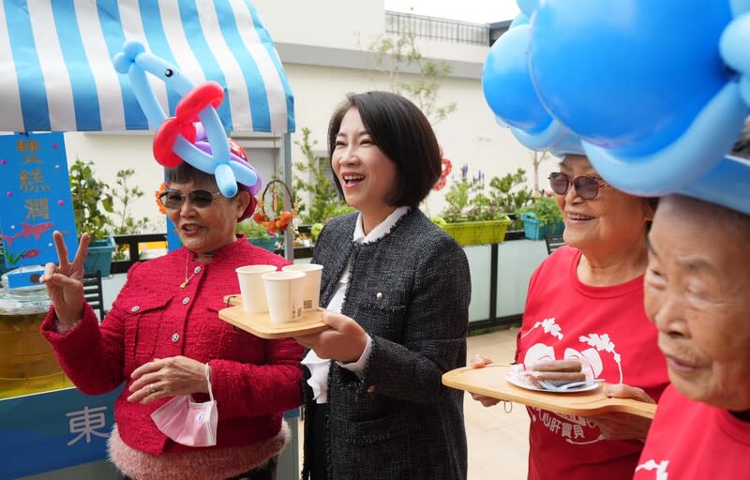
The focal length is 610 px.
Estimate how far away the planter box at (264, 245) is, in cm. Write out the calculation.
Endpoints: (248, 241), (277, 243)
Actual span: about 20.7 cm
Apparent span = sqrt((277 - 248)^2 + (243 - 241)^2) = 29 px
Depth = focal length * actual span / apparent span = 610 * 20.7 / 29 = 435.4 cm
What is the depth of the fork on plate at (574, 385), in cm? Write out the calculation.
Endpoints: (540, 386), (601, 385)
Actual span: about 11.9 cm
Apparent span = sqrt((601 - 540)^2 + (386 - 385)^2) = 61 px
Depth = focal length * actual span / apparent span = 610 * 11.9 / 61 = 119.0 cm
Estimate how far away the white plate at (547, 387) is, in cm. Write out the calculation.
Endpoints: (505, 377), (598, 387)
Actual span: about 18.5 cm
Apparent span = sqrt((598 - 505)^2 + (387 - 377)^2) = 94 px
Depth = focal length * actual span / apparent span = 610 * 18.5 / 94 = 120.1 cm
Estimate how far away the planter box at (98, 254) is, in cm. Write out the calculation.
Endpoints: (110, 236), (102, 277)
Actual span: about 26.2 cm
Apparent span = sqrt((110 - 102)^2 + (277 - 236)^2) = 42 px
Depth = focal length * actual span / apparent span = 610 * 26.2 / 42 = 380.5 cm
